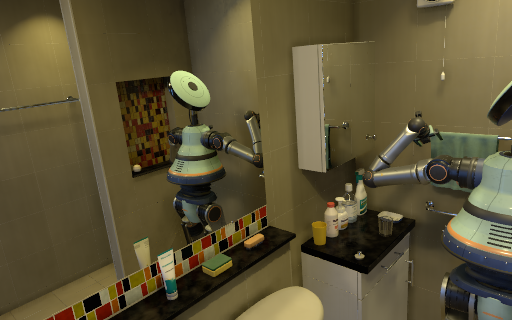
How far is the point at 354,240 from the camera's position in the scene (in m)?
1.872

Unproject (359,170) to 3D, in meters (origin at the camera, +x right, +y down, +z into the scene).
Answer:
(0.584, 0.059, 2.090)

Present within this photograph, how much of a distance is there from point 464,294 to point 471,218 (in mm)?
302

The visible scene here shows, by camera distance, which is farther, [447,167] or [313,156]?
[313,156]

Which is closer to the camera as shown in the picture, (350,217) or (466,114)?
(466,114)

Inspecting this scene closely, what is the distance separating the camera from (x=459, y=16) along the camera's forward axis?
166.8 cm

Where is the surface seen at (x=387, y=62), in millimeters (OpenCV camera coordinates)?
(687, -510, 1937)

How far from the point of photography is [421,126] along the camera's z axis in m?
1.509

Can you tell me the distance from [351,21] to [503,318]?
1507mm

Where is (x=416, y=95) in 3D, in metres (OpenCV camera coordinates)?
(0.815, -0.327, 1.880)

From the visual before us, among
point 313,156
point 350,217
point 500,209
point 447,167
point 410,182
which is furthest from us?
point 350,217

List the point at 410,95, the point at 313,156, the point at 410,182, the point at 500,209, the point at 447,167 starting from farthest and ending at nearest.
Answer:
the point at 410,95
the point at 313,156
the point at 410,182
the point at 447,167
the point at 500,209

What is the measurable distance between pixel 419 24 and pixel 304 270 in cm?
134.0

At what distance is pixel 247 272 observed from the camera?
140.4 cm

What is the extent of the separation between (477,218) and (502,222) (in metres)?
0.075

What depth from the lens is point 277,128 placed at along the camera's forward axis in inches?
64.08

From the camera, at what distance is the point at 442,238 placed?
1362 mm

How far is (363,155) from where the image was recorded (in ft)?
7.104

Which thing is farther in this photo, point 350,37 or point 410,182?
point 350,37

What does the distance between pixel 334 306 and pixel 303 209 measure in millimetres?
497

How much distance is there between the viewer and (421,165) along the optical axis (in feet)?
4.675

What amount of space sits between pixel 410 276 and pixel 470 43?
130.1 cm

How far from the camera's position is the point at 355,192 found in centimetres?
225.8
